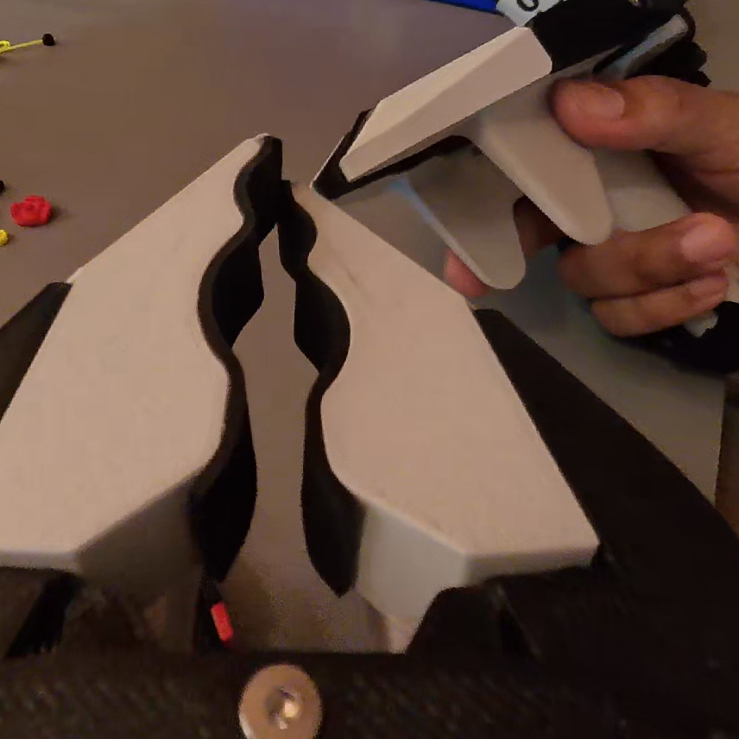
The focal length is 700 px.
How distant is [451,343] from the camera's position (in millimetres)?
91

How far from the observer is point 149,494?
0.07m

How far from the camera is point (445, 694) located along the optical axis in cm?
5.8

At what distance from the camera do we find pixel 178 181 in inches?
11.77

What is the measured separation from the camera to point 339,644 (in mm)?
191

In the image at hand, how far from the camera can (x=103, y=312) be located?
0.09 metres

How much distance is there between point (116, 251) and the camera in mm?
99

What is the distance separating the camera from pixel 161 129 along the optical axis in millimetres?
321
